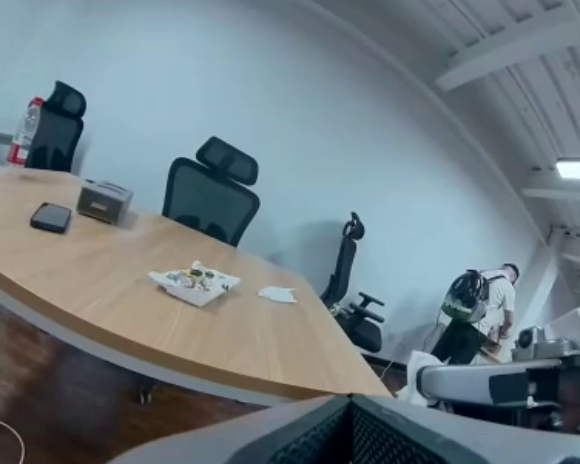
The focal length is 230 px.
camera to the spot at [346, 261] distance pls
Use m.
Roughly 1.663 m from the viewpoint.
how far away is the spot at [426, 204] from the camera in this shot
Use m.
Somewhere near 2.008 m.
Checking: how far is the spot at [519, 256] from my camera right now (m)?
Around 2.285 m.
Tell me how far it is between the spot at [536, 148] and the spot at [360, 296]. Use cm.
Close to 260.2 cm.
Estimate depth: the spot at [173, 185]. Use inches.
Maybe 47.2 in.
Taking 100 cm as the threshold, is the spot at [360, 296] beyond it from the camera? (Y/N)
Y
